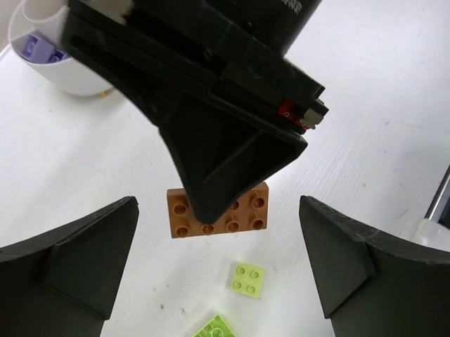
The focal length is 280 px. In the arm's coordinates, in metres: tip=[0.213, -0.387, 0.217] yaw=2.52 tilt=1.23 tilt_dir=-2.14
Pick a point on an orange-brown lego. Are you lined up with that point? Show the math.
Orange-brown lego: pixel (247, 214)
Spot straight below the gripper: (216, 202)
Error right in the picture ≈ 0.014 m
Error up in the picture ≈ -0.002 m
Picture right, in the arm's axes = (cos(yaw), sin(yaw)) = (cos(2.52), sin(2.52)) = (-0.813, 0.582)
Picture up, in the arm's axes = (-sin(yaw), cos(yaw)) = (-0.582, -0.813)
Move = error right × picture right + error up × picture up = 0.014 × (-0.813, 0.582) + (-0.002) × (-0.582, -0.813) = (-0.010, 0.010) m
Goal = tip + move = (0.213, -0.387) + (-0.010, 0.010) = (0.203, -0.377) m
Length of the move = √((-0.010)² + 0.010²) = 0.014 m
Lined up (within 0.02 m)? 0.014 < 0.02, so yes
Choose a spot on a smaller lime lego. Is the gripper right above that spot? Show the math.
Smaller lime lego: pixel (247, 280)
Spot straight below the gripper: (216, 202)
Error right in the picture ≈ -0.001 m
Error up in the picture ≈ -0.048 m
Picture right, in the arm's axes = (cos(yaw), sin(yaw)) = (cos(2.52), sin(2.52)) = (-0.813, 0.582)
Picture up, in the arm's axes = (-sin(yaw), cos(yaw)) = (-0.582, -0.813)
Move = error right × picture right + error up × picture up = -0.001 × (-0.813, 0.582) + (-0.048) × (-0.582, -0.813) = (0.029, 0.038) m
Goal = tip + move = (0.213, -0.387) + (0.029, 0.038) = (0.242, -0.349) m
Length of the move = √(0.029² + 0.038²) = 0.048 m
Lined up (within 0.02 m)? 0.048 ≥ 0.02, so no
